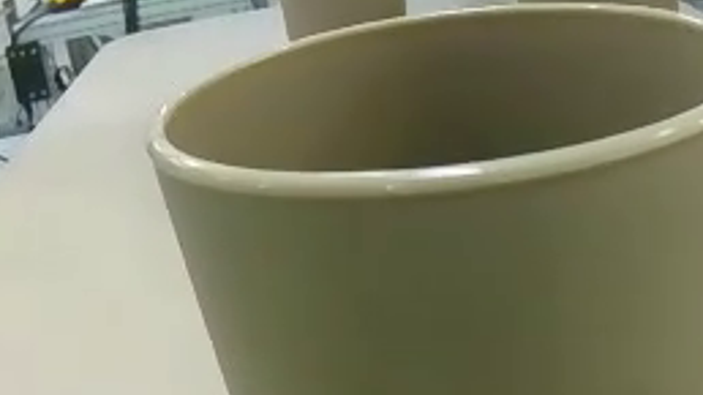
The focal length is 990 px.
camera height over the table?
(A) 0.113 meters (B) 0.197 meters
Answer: (B) 0.197 meters
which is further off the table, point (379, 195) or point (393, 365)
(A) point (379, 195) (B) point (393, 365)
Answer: (A) point (379, 195)
